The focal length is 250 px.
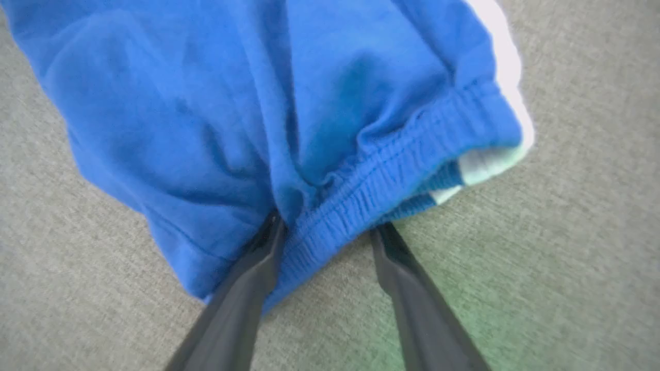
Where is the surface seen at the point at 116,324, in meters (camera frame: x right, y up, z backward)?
(-0.078, -0.052, -0.090)

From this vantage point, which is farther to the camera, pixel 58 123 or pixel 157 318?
pixel 58 123

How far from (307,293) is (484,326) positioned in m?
0.06

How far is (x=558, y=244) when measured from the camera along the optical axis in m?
0.09

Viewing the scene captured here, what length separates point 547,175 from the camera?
91 millimetres

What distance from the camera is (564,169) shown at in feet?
0.30

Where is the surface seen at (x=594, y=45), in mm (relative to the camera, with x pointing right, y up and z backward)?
(115, 60, -102)

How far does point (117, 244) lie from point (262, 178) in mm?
64

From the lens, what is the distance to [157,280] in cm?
9.3

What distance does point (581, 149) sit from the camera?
0.303 ft

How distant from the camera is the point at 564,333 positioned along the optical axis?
0.08 meters

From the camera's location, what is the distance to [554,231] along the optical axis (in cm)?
8.7

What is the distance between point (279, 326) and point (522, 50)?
0.14m

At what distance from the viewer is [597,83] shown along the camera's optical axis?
98 millimetres

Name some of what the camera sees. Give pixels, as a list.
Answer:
- gathered waistband (391,164)

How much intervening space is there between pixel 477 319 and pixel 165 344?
4.26 inches

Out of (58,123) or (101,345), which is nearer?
(101,345)
